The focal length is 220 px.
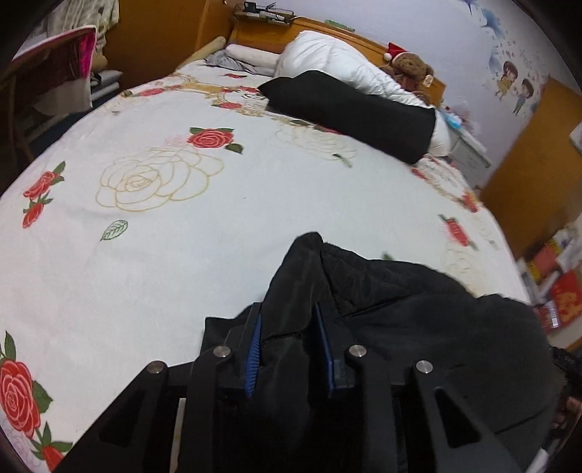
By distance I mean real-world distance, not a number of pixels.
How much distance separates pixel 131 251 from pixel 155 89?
0.689 metres

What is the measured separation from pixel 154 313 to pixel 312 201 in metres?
0.250

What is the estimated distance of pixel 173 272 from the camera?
193mm

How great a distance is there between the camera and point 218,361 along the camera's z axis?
0.226 feet

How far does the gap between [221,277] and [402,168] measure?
1.916ft

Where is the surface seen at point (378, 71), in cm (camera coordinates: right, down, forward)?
(38.2, -75.0, 66.0)

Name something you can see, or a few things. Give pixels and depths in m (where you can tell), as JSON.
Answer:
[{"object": "white rose-printed bedspread", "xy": [181, 233], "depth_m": 0.223}, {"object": "long black cushion", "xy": [349, 108], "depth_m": 0.520}, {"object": "black padded jacket", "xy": [418, 312]}]

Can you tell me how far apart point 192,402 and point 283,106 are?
649 mm

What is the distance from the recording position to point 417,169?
0.606 m

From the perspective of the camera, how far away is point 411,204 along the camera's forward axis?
1.402ft

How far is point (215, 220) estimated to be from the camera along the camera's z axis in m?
0.247

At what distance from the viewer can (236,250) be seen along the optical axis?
9.02 inches

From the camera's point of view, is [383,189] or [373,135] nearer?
[383,189]

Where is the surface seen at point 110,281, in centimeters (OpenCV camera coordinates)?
(-17.0, 3.1, 16.4)

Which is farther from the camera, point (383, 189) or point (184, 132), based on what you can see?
point (383, 189)

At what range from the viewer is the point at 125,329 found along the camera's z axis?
145 millimetres

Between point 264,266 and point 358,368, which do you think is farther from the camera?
point 264,266

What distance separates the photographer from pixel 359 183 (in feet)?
1.302
